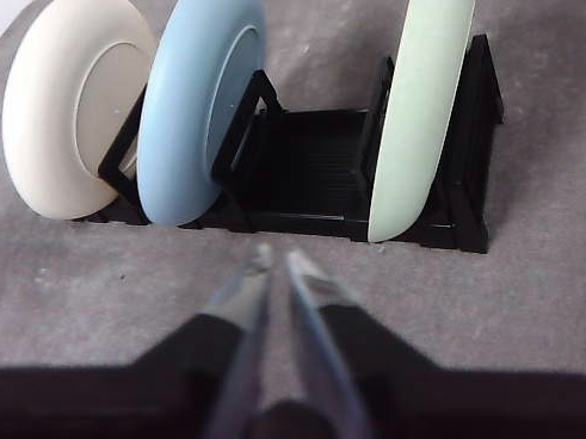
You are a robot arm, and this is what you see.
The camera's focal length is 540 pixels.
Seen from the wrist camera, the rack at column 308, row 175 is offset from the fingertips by 2.4 centimetres to the right.
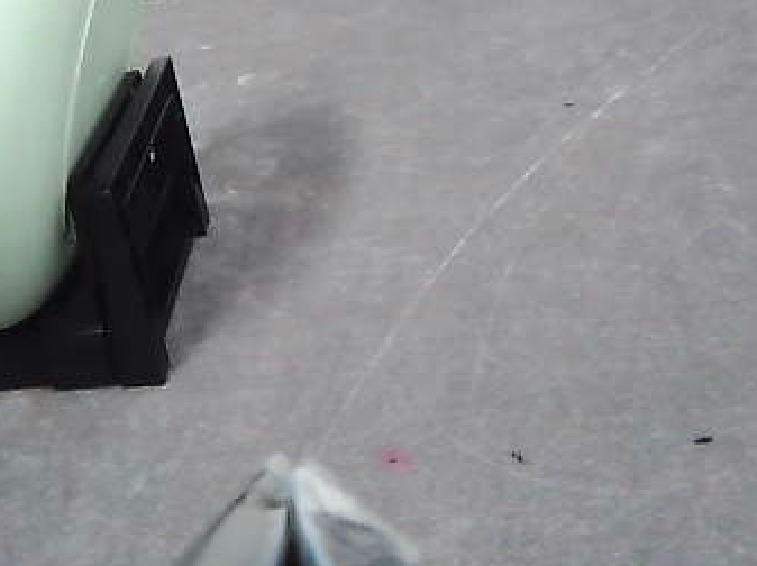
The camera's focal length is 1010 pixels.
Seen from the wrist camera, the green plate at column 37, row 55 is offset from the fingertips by 7.0 centimetres to the left.
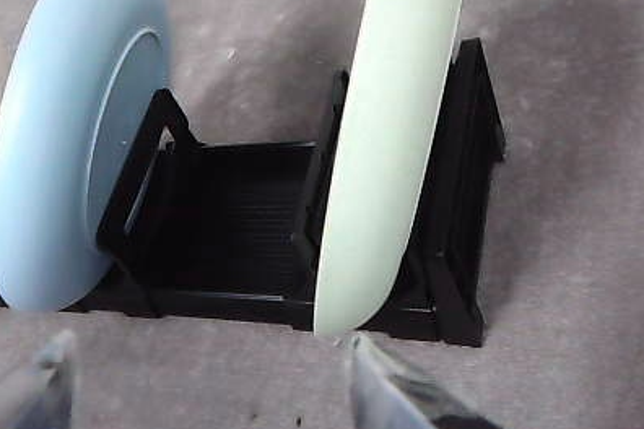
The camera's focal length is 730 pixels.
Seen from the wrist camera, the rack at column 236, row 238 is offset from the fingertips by 1.4 centimetres to the right.
